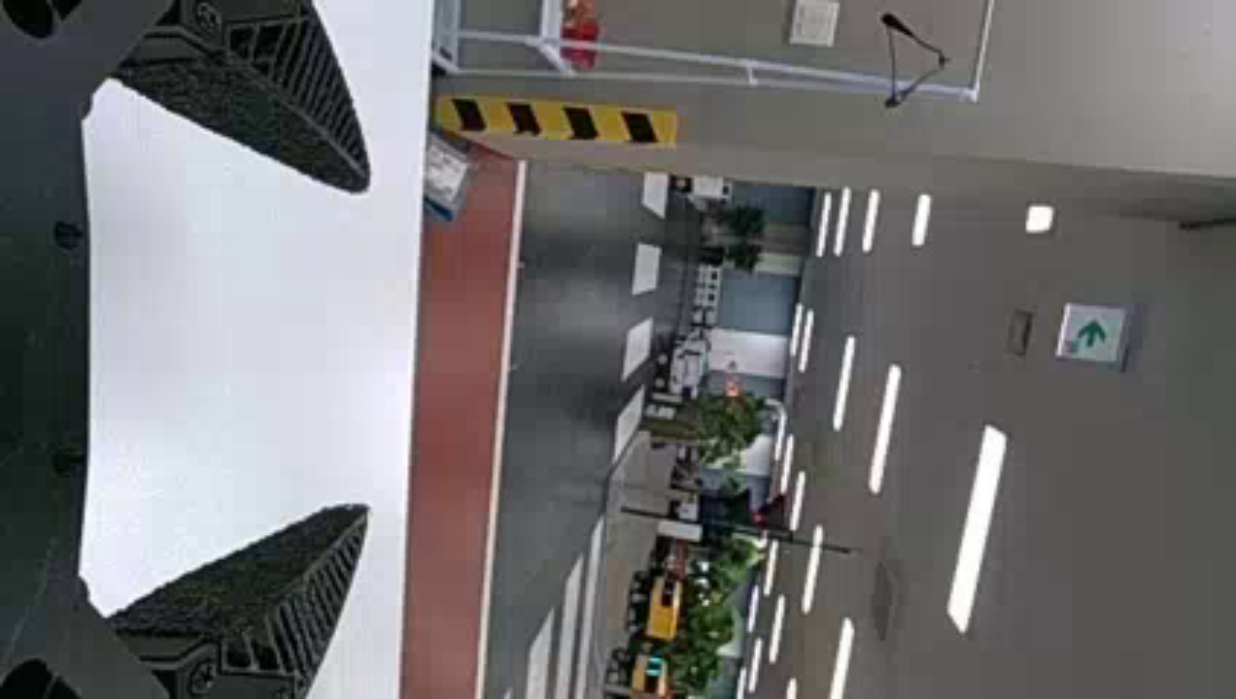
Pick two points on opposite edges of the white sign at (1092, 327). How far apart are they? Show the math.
Actual span: about 21.6 cm
Opposite edges: (1089, 358), (1095, 306)
Span in the image = sqrt((1095 - 1089)^2 + (358 - 306)^2) = 52 px
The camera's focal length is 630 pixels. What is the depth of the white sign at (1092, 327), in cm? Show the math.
Depth = focal length * actual span / span in the image = 630 * 21.6 / 52 = 261.7 cm
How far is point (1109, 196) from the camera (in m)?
2.047
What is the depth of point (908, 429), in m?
5.486
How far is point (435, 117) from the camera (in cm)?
207.7
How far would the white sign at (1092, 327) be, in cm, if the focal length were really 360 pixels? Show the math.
Depth = focal length * actual span / span in the image = 360 * 21.6 / 52 = 149.5 cm
